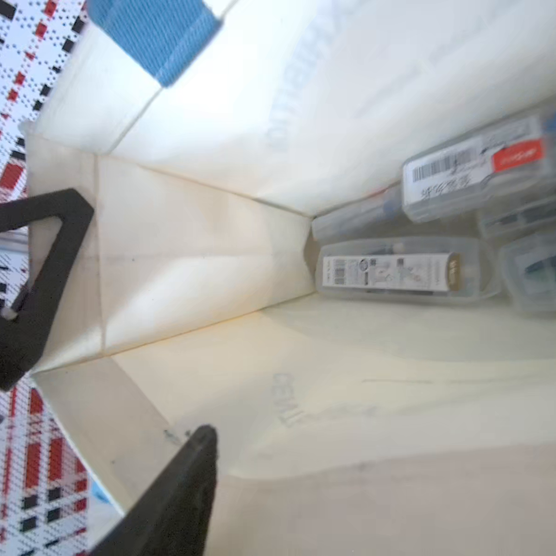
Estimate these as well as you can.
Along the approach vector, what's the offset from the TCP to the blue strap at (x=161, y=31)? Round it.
About 9 cm.
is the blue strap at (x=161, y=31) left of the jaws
Yes.
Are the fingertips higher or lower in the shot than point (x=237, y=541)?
Higher.
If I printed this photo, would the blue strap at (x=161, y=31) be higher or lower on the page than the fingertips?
Higher.
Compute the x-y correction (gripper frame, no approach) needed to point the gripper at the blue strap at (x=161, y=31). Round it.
Left 6 cm and up 11 cm.
